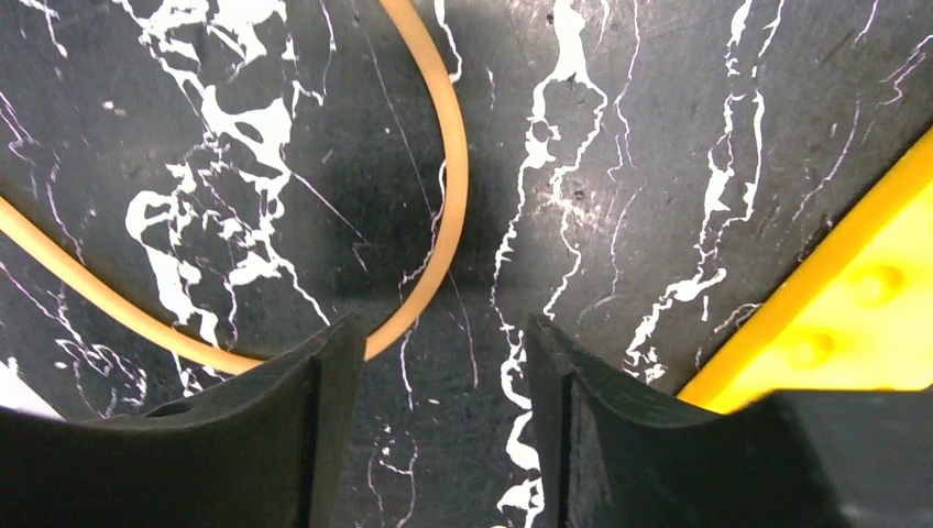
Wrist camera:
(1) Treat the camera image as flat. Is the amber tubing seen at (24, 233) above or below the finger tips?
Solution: Above.
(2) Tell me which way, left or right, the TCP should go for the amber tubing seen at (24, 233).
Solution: Left.
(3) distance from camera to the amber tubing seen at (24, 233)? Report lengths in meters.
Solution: 0.161 metres.
